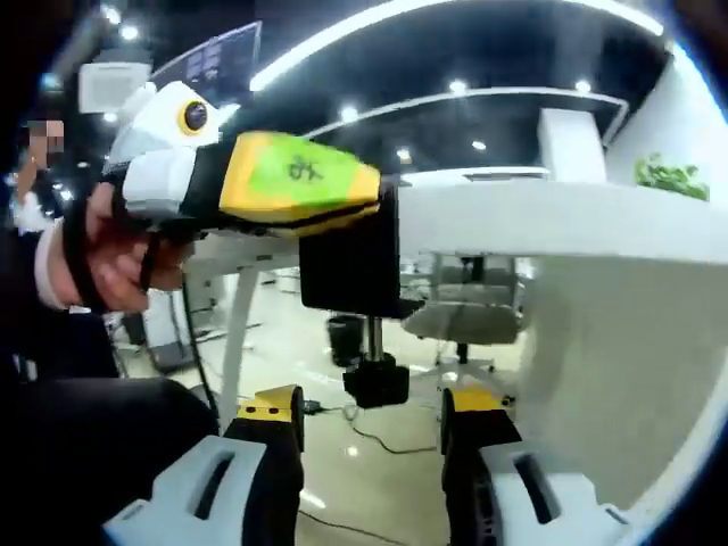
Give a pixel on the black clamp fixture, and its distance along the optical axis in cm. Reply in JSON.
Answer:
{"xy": [353, 256], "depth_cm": 9.1}

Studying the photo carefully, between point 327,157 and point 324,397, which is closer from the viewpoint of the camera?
point 327,157

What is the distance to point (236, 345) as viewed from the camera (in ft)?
1.90

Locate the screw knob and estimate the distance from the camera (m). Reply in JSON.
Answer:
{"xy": [377, 381], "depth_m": 0.110}

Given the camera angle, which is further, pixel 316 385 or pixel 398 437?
pixel 316 385

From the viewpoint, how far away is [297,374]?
1.29m

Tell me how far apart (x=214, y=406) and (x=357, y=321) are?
3.332 feet

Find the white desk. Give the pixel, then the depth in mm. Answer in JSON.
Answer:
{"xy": [546, 216], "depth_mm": 59}

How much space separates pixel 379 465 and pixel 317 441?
261 millimetres

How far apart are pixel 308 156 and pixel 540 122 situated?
12.333 feet

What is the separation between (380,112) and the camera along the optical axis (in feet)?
9.50

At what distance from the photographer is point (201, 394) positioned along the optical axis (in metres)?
0.82

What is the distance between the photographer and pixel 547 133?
6.766 feet

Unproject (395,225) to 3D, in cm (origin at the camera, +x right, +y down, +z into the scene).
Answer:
(0.7, -1.7, 8.3)

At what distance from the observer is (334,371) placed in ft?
4.45

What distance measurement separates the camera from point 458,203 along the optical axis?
7.3 centimetres

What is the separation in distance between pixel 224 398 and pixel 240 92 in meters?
1.01

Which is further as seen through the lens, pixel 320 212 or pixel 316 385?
pixel 316 385

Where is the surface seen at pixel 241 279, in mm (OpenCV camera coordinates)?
(-358, 13, 569)

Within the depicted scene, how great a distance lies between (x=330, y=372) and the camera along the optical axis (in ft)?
4.38
